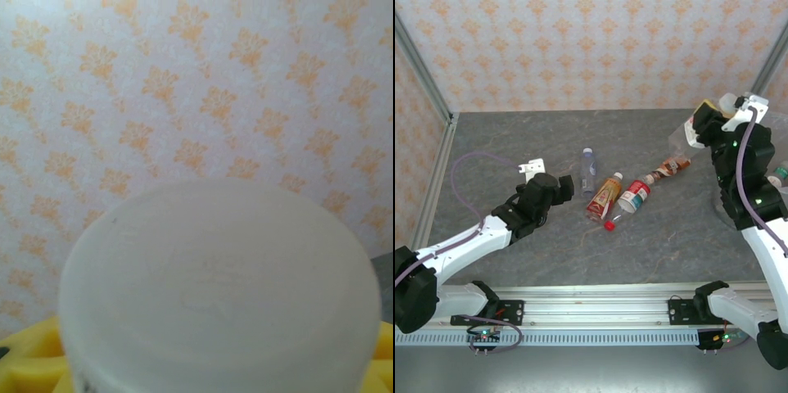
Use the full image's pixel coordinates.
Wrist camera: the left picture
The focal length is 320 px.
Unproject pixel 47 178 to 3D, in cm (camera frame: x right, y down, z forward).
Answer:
(-25.7, -3.2, 57.4)

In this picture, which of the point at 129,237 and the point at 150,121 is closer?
the point at 129,237

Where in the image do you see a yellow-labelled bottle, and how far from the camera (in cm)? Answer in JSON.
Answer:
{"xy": [219, 278], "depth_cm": 6.0}

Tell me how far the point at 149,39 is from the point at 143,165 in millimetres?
197

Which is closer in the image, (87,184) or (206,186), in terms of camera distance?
(206,186)

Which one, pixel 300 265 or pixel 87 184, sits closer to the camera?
pixel 300 265

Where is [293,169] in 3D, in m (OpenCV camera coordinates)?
(0.170, -0.047, 0.550)

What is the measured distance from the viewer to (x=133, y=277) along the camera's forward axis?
0.061 metres

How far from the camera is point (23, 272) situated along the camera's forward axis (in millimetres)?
673

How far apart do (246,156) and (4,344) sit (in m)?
0.498

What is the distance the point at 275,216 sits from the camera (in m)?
0.070

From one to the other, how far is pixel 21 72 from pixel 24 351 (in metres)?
0.528

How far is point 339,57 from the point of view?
1.512ft

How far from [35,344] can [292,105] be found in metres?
0.500

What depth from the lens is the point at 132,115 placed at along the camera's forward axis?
51.7cm

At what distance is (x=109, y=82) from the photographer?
19.49 inches

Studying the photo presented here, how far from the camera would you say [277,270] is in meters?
0.060

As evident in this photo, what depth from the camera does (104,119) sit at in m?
0.522
